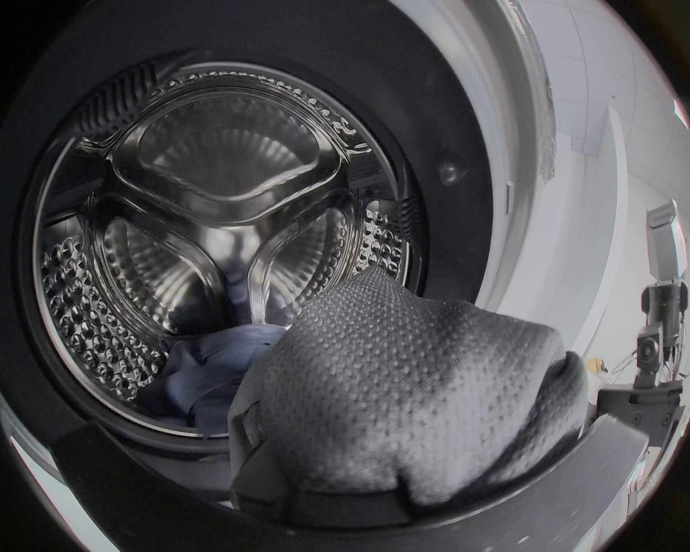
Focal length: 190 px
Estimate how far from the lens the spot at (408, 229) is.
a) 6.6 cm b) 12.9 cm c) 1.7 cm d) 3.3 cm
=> b
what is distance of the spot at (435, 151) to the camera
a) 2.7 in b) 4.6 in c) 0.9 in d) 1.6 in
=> a
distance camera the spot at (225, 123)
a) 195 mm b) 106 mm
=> a
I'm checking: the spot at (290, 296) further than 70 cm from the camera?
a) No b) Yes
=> a
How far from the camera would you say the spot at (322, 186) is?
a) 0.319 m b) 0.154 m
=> a
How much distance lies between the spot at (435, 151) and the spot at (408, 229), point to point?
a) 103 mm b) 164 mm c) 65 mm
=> c
